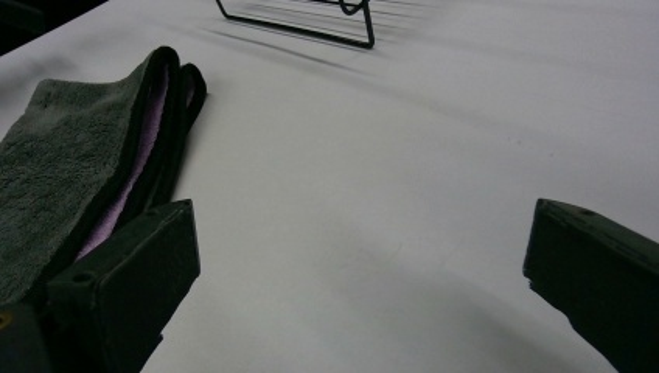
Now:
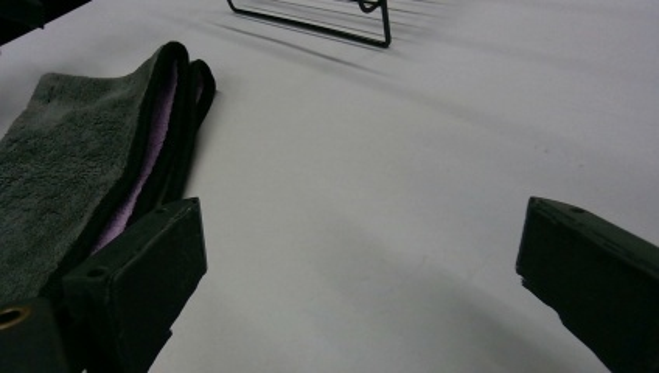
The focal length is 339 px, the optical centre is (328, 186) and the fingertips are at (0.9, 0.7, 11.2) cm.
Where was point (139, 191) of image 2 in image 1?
[130, 189]
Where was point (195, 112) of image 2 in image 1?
[185, 114]
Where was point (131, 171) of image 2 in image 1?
[122, 170]
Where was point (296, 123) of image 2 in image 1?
[283, 123]
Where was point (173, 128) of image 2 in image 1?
[164, 129]
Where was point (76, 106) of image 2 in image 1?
[72, 110]
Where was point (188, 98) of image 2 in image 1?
[178, 101]
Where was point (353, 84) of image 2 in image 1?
[338, 84]
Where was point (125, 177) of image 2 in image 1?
[116, 176]
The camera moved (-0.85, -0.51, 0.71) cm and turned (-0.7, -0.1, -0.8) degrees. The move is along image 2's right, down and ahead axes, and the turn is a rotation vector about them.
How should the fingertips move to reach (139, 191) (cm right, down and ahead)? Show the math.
In image 1: (130, 189)
Lens distortion: small
Without the rotation = (130, 189) rotated by (0.7, 0.1, 0.8) degrees = (131, 182)
Disparity in y = 182 - 191 = -9 px, too small to triangulate
Estimated depth ≈ 18.6 cm
Right of the camera = (x - centre x) × depth / focal length = (139 - 328) × 18.6 / 339 = -10.4 cm
Down from the camera = (y - centre y) × depth / focal length = (191 - 186) × 18.6 / 339 = 0.3 cm
From the fingertips = (right, down, depth) - fingertips = (-10.4, 0.3, 18.6) - (0.9, 0.7, 11.2) = (-11.3, -0.4, 7.4) cm
If I closed now, would that point be between the fingertips? no
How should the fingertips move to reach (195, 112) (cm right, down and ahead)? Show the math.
In image 1: (185, 114)
Lens distortion: small
Without the rotation = (185, 114) rotated by (0.7, 0.1, 0.8) degrees = (186, 108)
Disparity in x = 186 - 195 = -9 px, too small to triangulate
Estimated depth ≈ 22.3 cm
Right of the camera ≈ -8.9 cm
Down from the camera ≈ -4.9 cm
From the fingertips = (right, down, depth) - fingertips = (-8.9, -4.9, 22.3) - (0.9, 0.7, 11.2) = (-9.8, -5.6, 11.1) cm
If I closed now, would that point be between the fingertips? no
